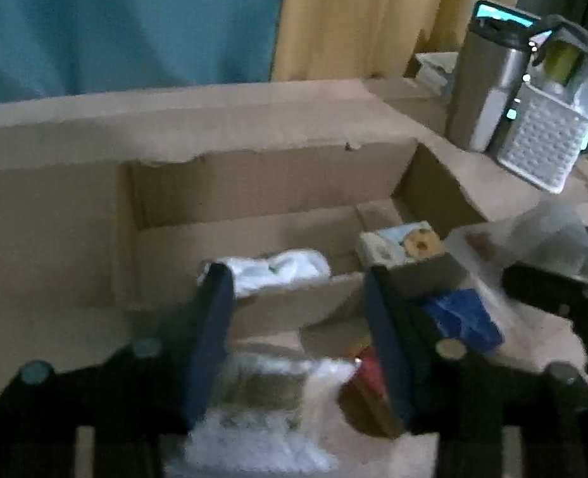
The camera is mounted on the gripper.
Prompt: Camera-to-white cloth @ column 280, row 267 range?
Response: 25.6 centimetres

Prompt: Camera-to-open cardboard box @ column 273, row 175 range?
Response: 30.7 centimetres

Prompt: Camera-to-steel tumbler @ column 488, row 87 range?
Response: 38.9 centimetres

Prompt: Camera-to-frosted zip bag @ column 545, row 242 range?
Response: 17.2 centimetres

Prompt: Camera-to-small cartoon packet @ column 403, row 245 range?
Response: 29.0 centimetres

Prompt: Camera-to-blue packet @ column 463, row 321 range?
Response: 26.7 centimetres

